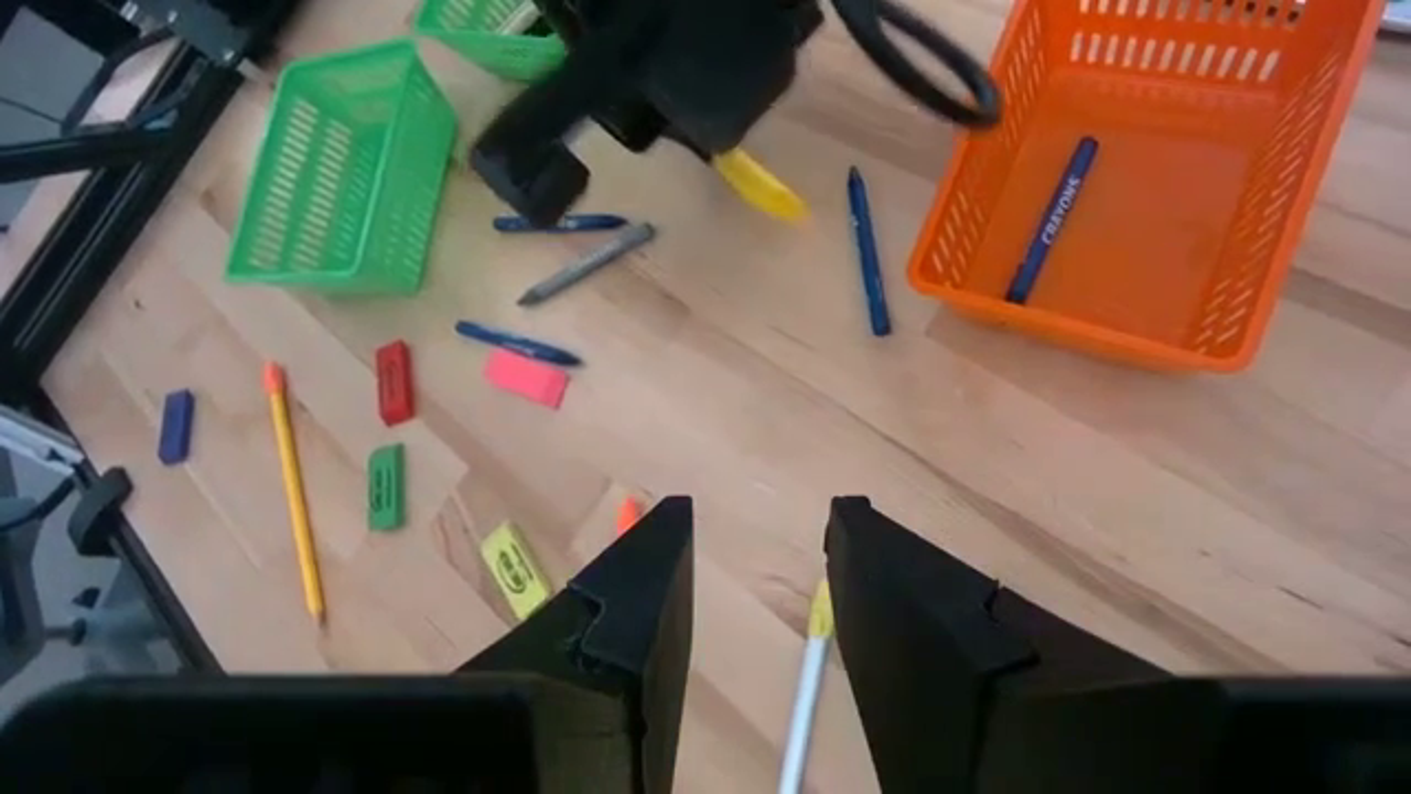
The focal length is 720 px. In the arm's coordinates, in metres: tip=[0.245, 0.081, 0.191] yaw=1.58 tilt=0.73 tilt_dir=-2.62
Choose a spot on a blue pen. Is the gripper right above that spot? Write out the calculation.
Blue pen: at (1050, 217)
Where the gripper would land: (930, 569)
Offset right in the image ≈ 0.061 m
Offset up in the image ≈ 0.144 m
Image right, in the arm's axes = (cos(yaw), sin(yaw)) = (cos(1.58), sin(1.58)) = (-0.009, 1.000)
Image up, in the arm's axes = (-sin(yaw), cos(yaw)) = (-1.000, -0.009)
Move = offset right × image right + offset up × image up = 0.061 × (-0.009, 1.000) + 0.144 × (-1.000, -0.009) = (-0.145, 0.060) m
Goal = tip + move = (0.245, 0.081) + (-0.145, 0.060) = (0.100, 0.141) m
Length of the move = √((-0.145)² + 0.060²) = 0.157 m
Lined up (within 0.02 m)? 0.157 ≥ 0.02, so no
